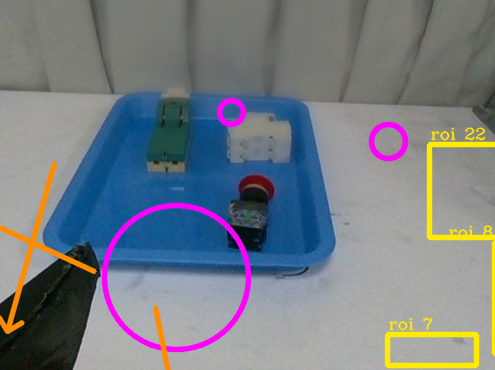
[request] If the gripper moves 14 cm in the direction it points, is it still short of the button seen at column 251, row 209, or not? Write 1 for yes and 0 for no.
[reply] 1
